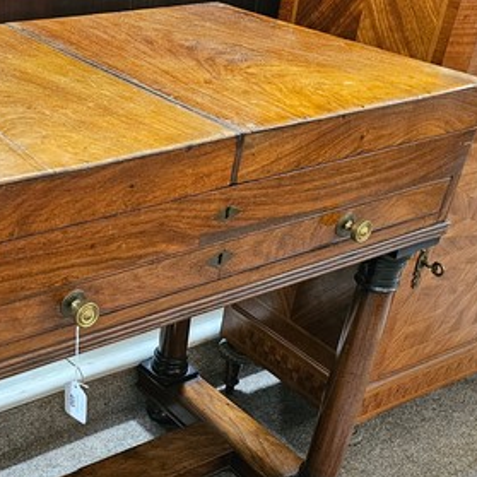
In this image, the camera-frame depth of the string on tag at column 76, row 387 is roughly 64.6 inches.
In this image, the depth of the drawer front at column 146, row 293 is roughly 62.9 inches.
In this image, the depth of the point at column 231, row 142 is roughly 60.7 inches.
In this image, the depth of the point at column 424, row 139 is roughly 68.4 inches.
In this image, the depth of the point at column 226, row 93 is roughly 65.1 inches.
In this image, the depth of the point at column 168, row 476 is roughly 89.8 inches.
